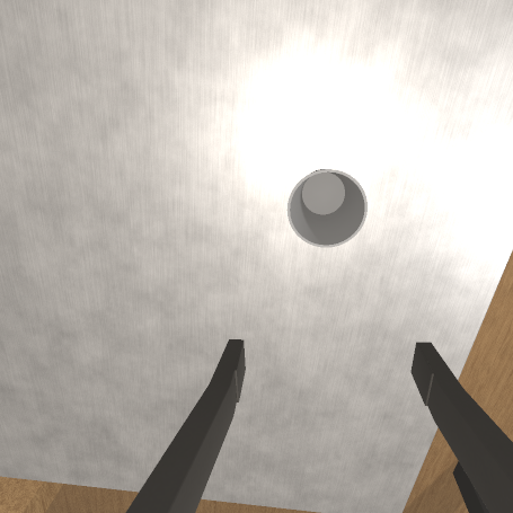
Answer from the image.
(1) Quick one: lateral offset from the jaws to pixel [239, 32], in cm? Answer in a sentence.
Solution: The horizontal offset in the image from the tool tip to pixel [239, 32] is 7.7 centimetres left.
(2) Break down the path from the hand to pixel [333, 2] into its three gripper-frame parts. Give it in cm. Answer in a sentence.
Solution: The hand-frame displacement from the fingertips to pixel [333, 2] is 2.3 centimetres right, 18.4 centimetres up and 35.1 centimetres forward.
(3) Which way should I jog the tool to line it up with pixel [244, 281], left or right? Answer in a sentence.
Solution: To bring the tool in line with pixel [244, 281], nudge it left.
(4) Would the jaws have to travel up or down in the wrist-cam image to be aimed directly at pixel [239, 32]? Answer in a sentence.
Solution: In the camera picture, the jaws need to travel toward pixel [239, 32] by going up.
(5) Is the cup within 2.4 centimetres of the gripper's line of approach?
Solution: Nope.
